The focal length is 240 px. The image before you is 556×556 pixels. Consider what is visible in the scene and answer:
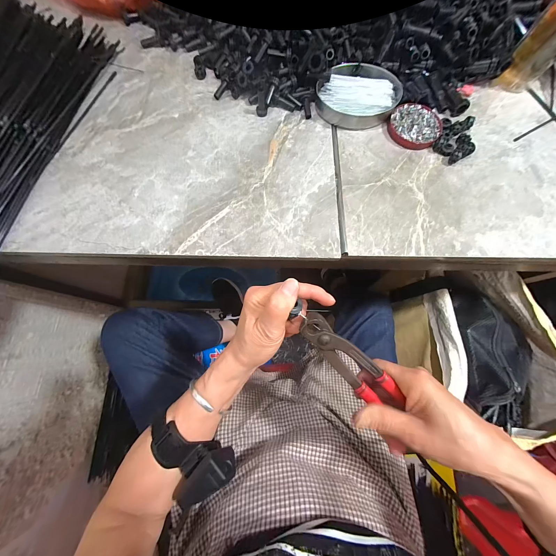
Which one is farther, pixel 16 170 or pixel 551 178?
pixel 551 178

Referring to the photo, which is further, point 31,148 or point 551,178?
point 551,178

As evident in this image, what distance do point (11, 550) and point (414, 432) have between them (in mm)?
937

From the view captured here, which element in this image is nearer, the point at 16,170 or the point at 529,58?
the point at 16,170

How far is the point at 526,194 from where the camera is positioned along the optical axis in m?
0.356

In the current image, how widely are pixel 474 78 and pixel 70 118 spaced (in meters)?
0.664

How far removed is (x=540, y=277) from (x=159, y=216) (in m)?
0.653

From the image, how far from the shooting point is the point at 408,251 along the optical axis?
0.326 m

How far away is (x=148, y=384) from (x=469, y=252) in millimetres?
557

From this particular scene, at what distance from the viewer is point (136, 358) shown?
0.444m

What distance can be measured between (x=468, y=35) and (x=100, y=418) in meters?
1.320

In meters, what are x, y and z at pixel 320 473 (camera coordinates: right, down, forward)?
(0.061, 0.277, 0.334)

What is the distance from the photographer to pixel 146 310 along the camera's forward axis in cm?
51.7

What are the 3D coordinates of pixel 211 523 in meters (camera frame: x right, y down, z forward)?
(-0.086, 0.318, 0.305)

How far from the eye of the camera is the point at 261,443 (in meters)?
0.391

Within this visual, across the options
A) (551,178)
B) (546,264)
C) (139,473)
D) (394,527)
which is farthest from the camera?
(546,264)

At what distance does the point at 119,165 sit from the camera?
0.349 meters

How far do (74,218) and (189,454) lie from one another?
335mm

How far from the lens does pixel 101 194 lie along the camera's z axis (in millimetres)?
334

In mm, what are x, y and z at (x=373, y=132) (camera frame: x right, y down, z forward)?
(155, -236, 382)

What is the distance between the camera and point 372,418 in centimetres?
22.2

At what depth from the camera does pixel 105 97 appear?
0.381 meters

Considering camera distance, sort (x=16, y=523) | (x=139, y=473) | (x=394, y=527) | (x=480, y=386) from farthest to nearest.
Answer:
(x=16, y=523) > (x=480, y=386) > (x=394, y=527) > (x=139, y=473)
